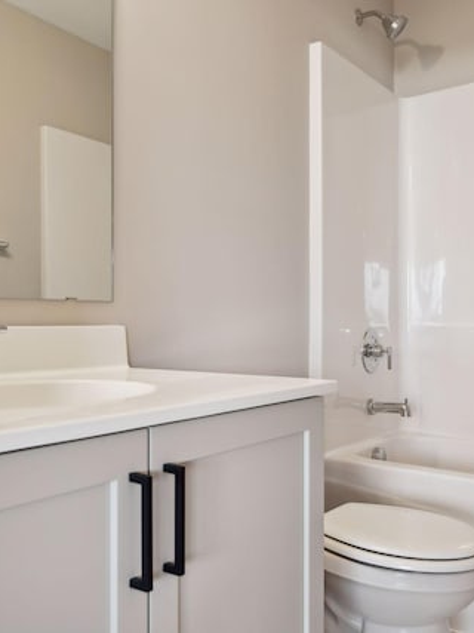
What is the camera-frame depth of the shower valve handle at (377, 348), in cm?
238.1
